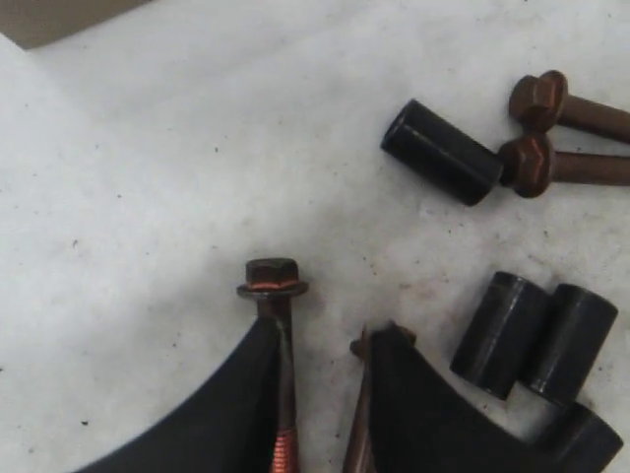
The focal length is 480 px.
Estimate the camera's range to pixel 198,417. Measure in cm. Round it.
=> 7
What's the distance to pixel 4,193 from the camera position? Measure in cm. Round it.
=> 14
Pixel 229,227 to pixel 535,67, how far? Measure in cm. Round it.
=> 11
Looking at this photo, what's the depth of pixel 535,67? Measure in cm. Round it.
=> 16
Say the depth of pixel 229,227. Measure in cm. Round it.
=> 15
